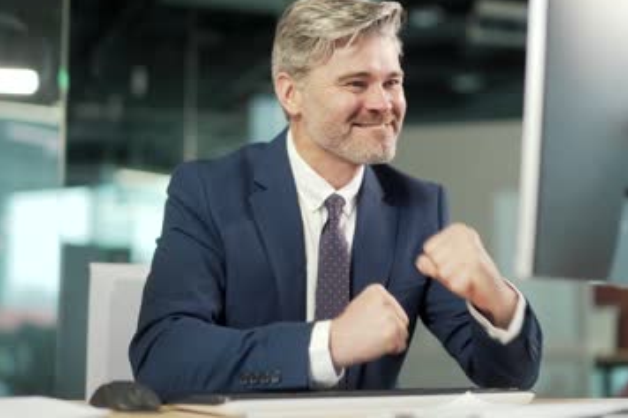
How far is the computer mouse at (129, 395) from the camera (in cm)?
188.8
